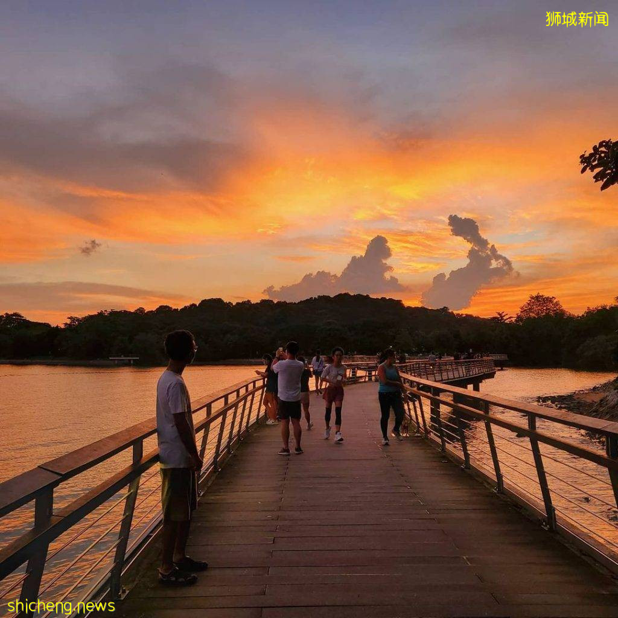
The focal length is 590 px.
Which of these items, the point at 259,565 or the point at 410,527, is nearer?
the point at 259,565

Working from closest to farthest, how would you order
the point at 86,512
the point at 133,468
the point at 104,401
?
1. the point at 86,512
2. the point at 133,468
3. the point at 104,401

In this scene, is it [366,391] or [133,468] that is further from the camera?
[366,391]

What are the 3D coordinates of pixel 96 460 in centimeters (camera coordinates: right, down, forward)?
(-109, 78, 302)

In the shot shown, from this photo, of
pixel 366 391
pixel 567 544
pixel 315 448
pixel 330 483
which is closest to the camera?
pixel 567 544

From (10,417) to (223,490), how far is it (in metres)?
52.0

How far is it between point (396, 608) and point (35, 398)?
77.0 m

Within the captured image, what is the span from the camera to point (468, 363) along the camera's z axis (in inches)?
1996

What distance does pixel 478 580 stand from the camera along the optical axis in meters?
3.80

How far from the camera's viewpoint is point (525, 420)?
29.5 meters

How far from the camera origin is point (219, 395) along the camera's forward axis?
23.7 feet

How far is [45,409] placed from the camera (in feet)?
191

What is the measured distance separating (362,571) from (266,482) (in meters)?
3.19

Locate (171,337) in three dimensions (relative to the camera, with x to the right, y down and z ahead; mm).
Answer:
(-933, 190, 3975)

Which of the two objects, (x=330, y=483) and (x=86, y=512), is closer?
(x=86, y=512)

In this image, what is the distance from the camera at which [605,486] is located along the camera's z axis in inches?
744

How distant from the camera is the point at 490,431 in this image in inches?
260

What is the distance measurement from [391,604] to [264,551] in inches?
51.1

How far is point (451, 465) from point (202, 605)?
5408mm

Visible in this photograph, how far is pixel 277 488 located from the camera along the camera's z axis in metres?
6.67

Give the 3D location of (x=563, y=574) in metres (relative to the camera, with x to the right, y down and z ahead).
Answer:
(1.69, 1.76, 3.89)

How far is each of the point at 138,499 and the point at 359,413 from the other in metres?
7.92

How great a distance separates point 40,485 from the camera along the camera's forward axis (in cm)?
238
